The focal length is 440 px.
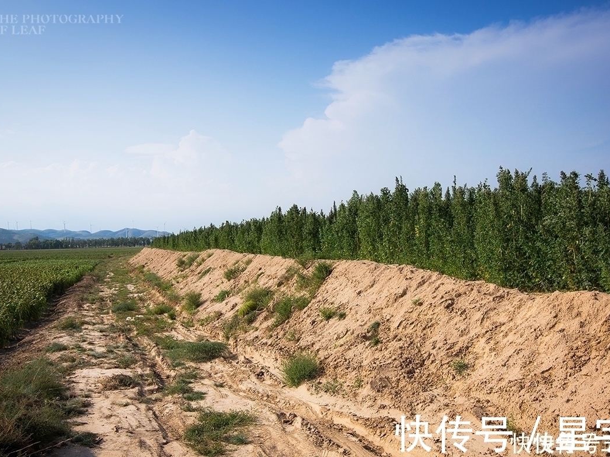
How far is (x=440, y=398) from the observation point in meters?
8.00

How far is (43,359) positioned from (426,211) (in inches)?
453

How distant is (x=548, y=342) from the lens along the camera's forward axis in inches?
299

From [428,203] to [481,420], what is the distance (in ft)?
27.7

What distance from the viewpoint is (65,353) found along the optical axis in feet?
41.9

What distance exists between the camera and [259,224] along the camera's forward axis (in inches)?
1257

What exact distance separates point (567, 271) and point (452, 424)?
13.3ft

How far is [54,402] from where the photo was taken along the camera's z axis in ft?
27.2

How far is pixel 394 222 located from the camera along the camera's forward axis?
15285 millimetres

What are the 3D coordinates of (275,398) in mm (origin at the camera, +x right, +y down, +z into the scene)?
(-612, 3581, 9318)

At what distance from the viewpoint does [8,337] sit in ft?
50.4

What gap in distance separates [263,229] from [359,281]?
1693 centimetres

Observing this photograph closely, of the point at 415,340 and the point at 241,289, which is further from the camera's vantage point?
the point at 241,289

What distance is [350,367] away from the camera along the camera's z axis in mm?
9879

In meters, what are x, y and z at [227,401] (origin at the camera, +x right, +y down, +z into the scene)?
(-1.60, 3.57, 9.14)

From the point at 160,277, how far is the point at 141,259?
88.4ft

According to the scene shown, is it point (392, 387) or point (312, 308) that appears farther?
point (312, 308)

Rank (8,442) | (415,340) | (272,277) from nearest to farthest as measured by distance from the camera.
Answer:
(8,442), (415,340), (272,277)

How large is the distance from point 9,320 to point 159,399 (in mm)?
9656

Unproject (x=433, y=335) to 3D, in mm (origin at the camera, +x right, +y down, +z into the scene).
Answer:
(2807, 2344, 9594)

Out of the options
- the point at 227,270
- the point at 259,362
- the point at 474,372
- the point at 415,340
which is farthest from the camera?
the point at 227,270

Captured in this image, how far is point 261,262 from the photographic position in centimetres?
2166

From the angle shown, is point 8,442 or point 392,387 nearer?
point 8,442
